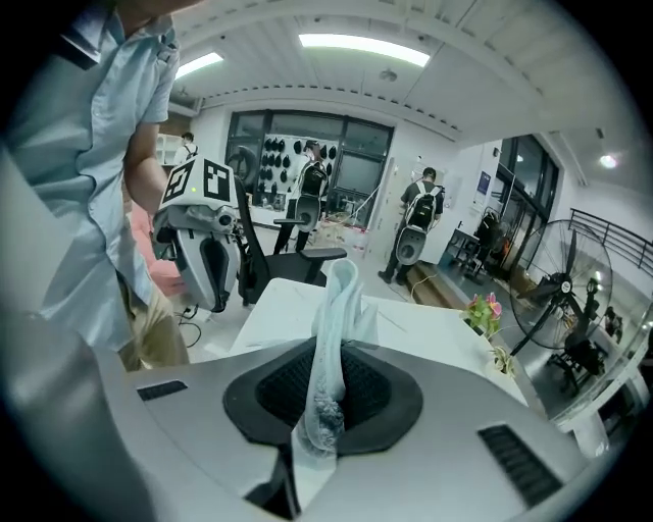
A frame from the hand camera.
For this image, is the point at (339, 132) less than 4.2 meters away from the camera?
yes
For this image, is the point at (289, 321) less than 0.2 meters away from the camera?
no
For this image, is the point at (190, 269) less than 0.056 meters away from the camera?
no
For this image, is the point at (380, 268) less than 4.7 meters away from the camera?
yes
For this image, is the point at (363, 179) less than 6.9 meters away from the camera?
yes
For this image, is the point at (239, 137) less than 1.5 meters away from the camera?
no
